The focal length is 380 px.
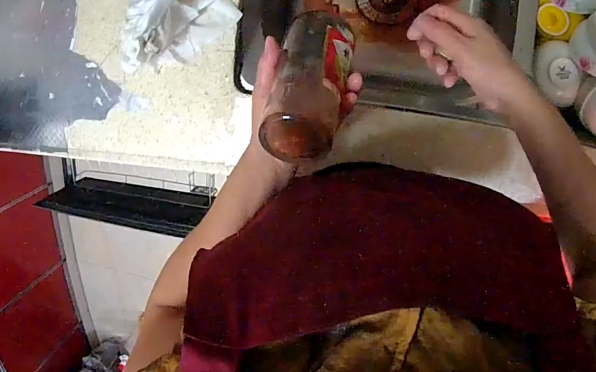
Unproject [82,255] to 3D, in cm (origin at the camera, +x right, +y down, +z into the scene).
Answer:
(-100.2, 30.8, 154.2)

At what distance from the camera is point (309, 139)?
31.0 centimetres

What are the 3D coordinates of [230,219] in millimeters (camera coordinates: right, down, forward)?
(-66, 33, 367)

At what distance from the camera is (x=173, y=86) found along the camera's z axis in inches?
19.55

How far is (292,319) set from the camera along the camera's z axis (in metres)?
0.194

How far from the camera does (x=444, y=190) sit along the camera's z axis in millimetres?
306

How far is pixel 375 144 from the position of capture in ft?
1.587

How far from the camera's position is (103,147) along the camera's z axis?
0.542 metres

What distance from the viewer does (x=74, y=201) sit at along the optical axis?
0.888 m

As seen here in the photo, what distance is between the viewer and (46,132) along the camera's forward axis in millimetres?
557

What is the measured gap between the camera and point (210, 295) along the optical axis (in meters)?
0.209
